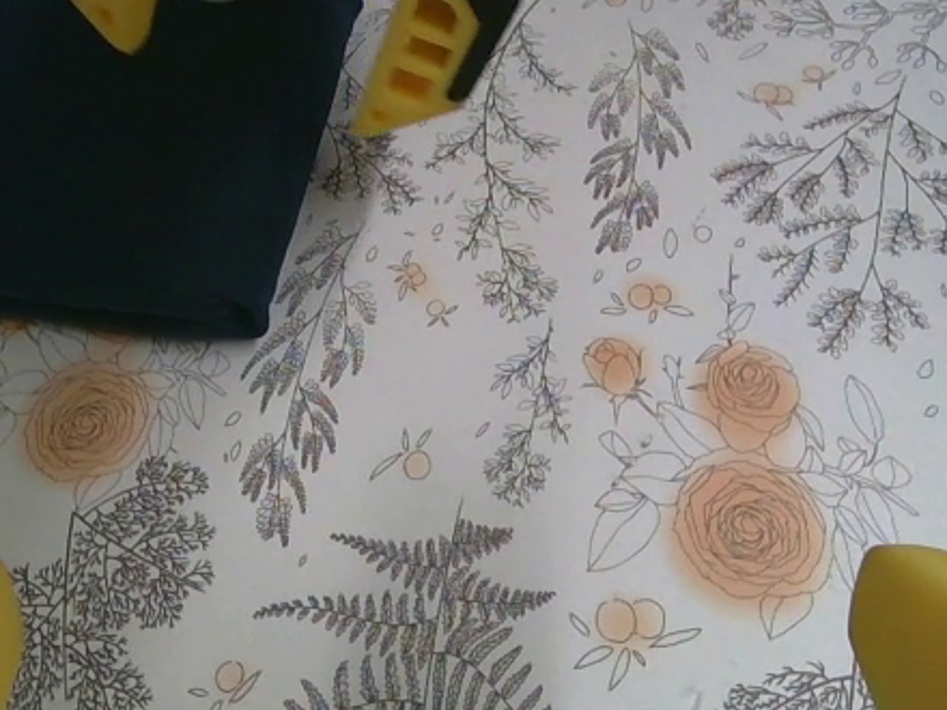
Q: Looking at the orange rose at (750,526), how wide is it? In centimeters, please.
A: 3.9 centimeters
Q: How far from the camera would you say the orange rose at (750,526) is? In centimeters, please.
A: 22.0 centimeters
